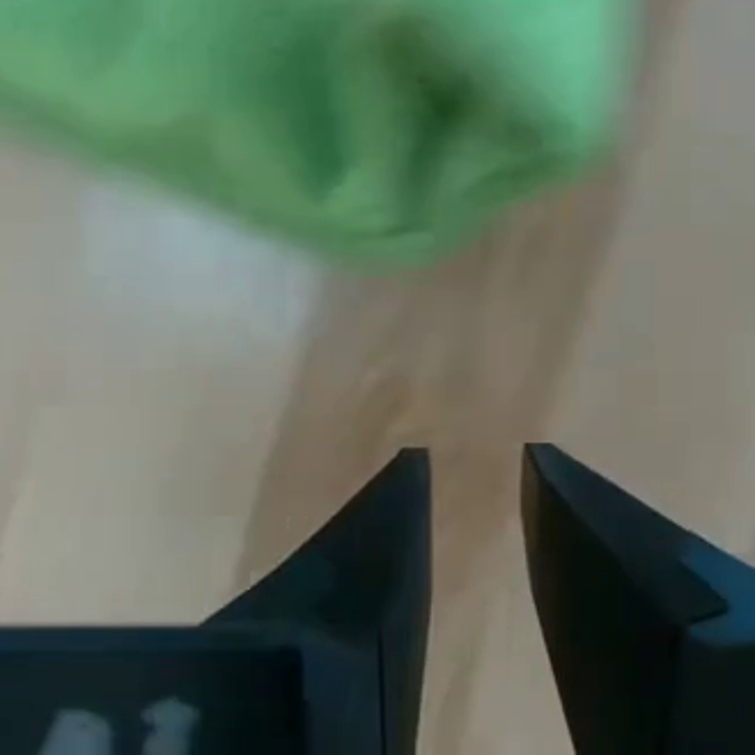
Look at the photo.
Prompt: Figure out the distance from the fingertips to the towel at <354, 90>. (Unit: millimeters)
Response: 68

